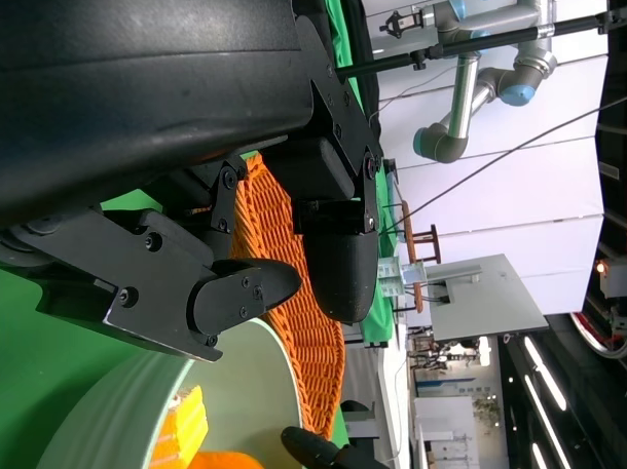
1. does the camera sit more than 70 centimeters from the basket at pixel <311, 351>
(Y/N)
N
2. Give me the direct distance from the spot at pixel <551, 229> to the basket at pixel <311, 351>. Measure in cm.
The real-world distance between the spot at pixel <551, 229> and the basket at pixel <311, 351> is approximately 186.3 centimeters.
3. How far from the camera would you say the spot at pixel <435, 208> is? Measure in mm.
The spot at pixel <435, 208> sits 2062 millimeters from the camera.
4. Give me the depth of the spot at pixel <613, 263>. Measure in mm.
From the lens, the spot at pixel <613, 263> is about 3678 millimeters away.
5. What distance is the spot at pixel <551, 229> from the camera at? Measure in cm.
Measured from the camera, the spot at pixel <551, 229> is 194.7 centimeters away.
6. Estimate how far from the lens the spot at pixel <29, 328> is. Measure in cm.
The spot at pixel <29, 328> is at a depth of 21.8 centimeters.
